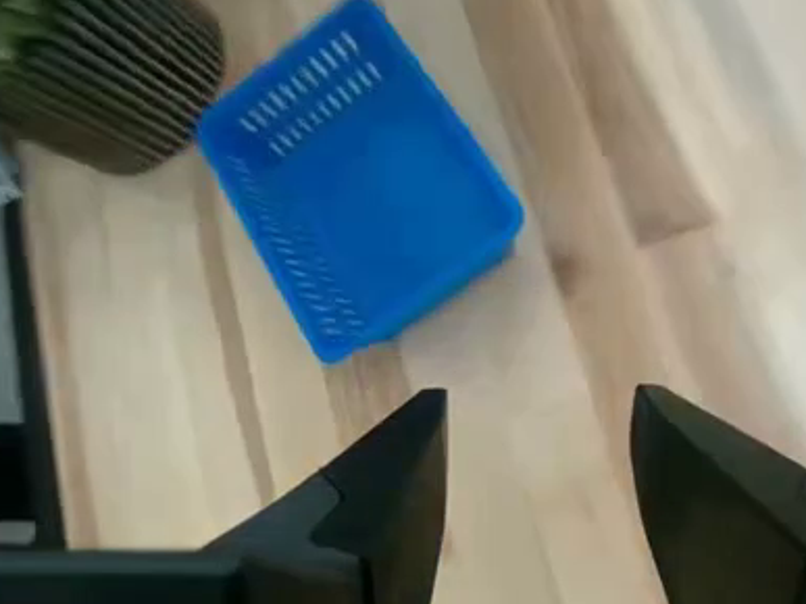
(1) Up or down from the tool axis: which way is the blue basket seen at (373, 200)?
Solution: down
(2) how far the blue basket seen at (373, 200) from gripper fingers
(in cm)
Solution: 29.9 cm
